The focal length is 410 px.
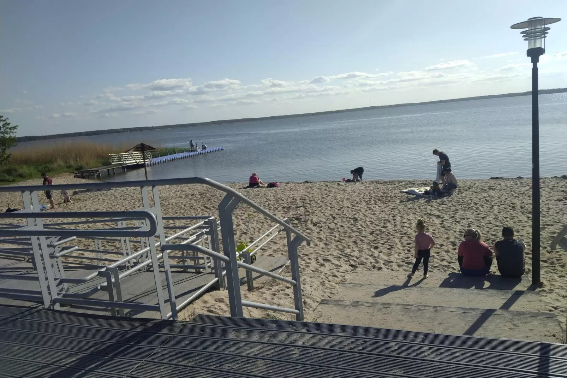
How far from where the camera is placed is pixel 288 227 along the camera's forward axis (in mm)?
3906

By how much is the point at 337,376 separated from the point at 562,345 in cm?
128

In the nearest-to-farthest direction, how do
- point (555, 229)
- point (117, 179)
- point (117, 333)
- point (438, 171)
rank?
point (117, 333) < point (555, 229) < point (438, 171) < point (117, 179)

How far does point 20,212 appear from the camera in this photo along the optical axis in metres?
3.10

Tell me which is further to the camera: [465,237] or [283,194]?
[283,194]

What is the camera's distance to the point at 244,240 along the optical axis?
994 centimetres

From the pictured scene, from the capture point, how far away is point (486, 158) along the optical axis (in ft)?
94.8

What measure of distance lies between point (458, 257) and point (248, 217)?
21.3 feet

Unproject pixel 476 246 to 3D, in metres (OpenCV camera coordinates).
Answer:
(3.07, 0.91, 6.51)

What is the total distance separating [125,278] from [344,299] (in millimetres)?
2995

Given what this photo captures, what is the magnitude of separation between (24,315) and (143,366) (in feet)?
5.30

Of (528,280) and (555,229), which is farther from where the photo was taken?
(555,229)

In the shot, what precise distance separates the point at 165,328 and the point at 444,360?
6.09 feet

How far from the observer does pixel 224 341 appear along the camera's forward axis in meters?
2.67

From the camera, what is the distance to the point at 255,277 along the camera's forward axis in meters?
6.70

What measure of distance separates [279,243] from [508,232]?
466 centimetres

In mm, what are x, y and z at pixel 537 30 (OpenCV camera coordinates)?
(3618, -2263, 5836)

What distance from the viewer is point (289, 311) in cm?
399

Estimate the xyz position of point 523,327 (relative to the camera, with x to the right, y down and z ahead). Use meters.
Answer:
(2.45, 1.42, 4.19)

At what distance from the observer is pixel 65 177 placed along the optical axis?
30359 mm

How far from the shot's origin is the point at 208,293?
15.0 ft

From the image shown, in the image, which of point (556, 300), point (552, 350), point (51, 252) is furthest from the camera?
point (556, 300)

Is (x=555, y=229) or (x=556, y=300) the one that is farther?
(x=555, y=229)
